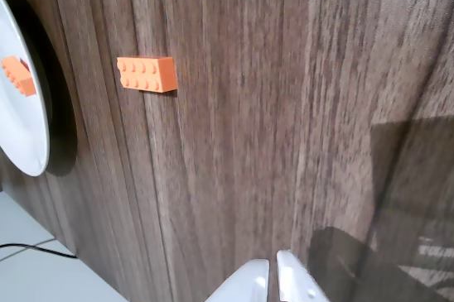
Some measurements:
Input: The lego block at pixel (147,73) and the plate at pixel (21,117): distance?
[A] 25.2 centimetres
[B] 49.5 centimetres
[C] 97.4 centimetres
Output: A
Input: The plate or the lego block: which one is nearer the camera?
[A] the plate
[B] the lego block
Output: B
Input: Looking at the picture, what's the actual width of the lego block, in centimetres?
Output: 1.8 centimetres
